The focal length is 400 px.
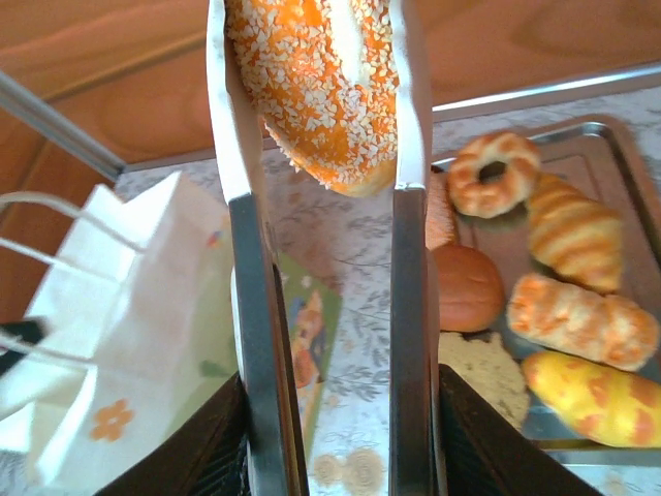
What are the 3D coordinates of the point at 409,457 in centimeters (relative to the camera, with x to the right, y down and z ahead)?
(1.4, 3.8, 7.4)

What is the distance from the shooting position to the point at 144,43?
58.9 centimetres

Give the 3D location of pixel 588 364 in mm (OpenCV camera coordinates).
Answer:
(212, 93, 330)

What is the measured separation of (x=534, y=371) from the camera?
0.347m

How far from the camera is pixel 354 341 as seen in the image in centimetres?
46.3

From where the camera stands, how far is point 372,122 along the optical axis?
106 mm

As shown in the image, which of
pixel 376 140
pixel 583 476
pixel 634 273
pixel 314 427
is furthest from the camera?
pixel 314 427

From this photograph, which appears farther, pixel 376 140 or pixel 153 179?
pixel 153 179

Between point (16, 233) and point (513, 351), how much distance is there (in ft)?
2.809

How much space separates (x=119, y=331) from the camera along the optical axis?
255mm

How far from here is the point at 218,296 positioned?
33.2cm

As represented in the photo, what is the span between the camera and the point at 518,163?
0.422 m

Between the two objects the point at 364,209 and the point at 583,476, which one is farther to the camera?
the point at 364,209

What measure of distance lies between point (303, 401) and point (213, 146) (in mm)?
546

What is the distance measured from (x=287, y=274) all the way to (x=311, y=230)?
16.6 cm

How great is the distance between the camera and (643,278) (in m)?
0.365

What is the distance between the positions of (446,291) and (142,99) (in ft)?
2.052
